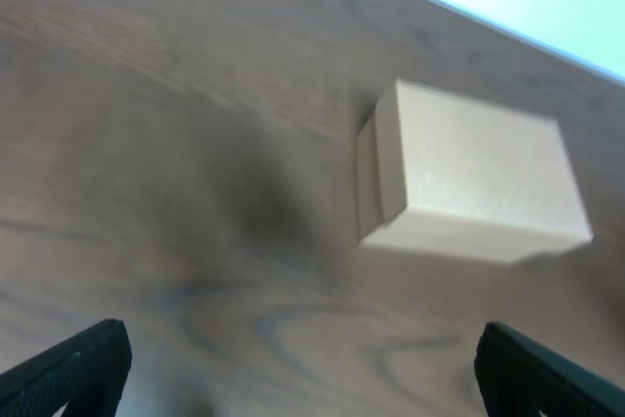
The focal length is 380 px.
Depth of the box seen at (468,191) from the viewer? In m, please.
About 0.327 meters.
Is the box left or right of the robot hand?
Right.
